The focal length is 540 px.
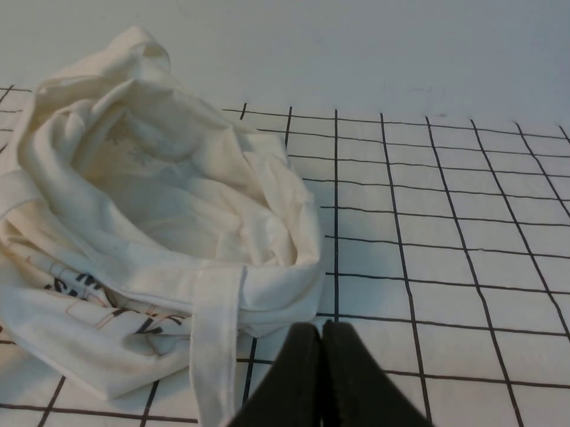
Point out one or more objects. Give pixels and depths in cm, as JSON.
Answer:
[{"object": "bag", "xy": [151, 196], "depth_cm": 39.4}]

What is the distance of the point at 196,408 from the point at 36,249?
0.400 feet

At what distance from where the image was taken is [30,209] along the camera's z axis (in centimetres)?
29.1

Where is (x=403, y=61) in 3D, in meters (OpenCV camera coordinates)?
(0.119, -0.153, 0.541)

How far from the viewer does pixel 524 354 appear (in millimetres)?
324

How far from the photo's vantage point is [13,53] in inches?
21.91

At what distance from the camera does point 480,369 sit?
314 mm

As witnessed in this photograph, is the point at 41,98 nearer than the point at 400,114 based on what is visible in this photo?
Yes

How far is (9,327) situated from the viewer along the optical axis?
10.60 inches

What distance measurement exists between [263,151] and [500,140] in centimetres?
28.3

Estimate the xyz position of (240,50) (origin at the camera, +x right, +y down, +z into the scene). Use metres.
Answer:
(-0.044, -0.163, 0.543)

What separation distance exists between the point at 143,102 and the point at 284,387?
1.095 ft

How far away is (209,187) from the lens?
0.400 meters

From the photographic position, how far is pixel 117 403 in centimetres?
28.2

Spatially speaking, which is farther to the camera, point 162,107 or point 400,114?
point 400,114

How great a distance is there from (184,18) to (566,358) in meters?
0.435

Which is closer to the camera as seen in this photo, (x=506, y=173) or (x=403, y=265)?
(x=403, y=265)

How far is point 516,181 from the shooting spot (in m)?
0.485
